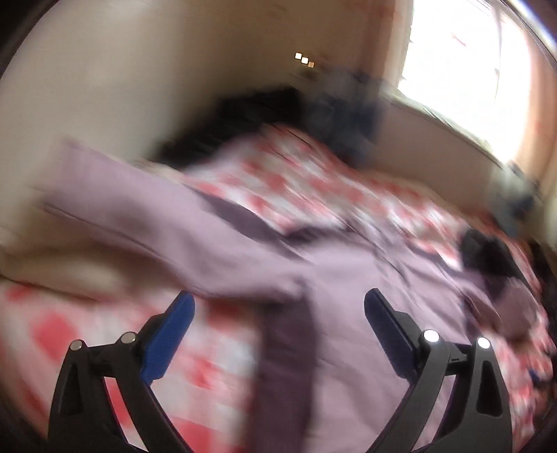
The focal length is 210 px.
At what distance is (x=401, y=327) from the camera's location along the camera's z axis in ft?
0.236

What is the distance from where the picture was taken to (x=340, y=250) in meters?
0.516

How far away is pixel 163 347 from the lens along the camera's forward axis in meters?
0.070

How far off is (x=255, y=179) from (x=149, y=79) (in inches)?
18.71

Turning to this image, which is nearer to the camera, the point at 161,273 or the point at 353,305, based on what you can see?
the point at 161,273

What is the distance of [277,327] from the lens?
1.074ft

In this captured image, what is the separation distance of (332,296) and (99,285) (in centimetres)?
38.1

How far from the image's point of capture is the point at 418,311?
0.375m

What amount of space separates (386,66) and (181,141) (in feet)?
2.811

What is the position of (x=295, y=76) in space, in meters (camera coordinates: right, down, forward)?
(0.081, -0.773, 0.845)

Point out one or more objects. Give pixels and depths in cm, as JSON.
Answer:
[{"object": "lilac jacket", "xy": [348, 314], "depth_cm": 36.5}, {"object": "bed", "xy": [306, 188], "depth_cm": 68.8}]

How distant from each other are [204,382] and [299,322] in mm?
180

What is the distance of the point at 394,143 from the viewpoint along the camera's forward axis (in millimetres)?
890

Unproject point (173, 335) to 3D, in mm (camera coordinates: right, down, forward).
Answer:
(-47, 45, 81)

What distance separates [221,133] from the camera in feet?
1.886

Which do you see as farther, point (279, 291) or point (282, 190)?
point (282, 190)

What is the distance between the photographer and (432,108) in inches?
31.17

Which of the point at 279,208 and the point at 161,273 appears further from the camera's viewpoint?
the point at 279,208
